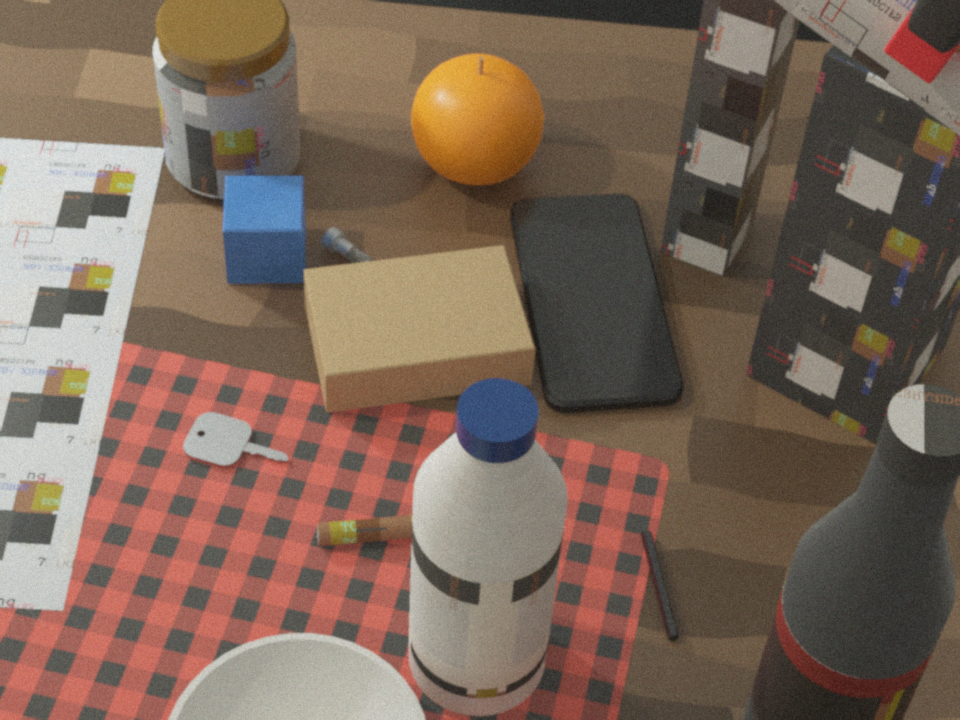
Input: Tell me the distance from the viewpoint to the battery seen at (364, 530).
Output: 32.7 inches.
Input: Report the depth value at the point at (580, 119).
Output: 40.5 inches.
Input: how far away is the point at (932, 689) from the camera in this shot
Output: 31.6 inches.
Input: Looking at this photo, what's the depth of the box seen at (416, 327)?
Output: 34.8 inches.
Input: Which is nearer in depth, the point at (523, 302) or the point at (378, 716)?
Output: The point at (378, 716).
Input: What is the depth value of the bottle seen at (870, 579)?
Output: 25.2 inches.
Input: How far off is the point at (908, 682) from whoever took this picture?
Output: 26.8 inches.
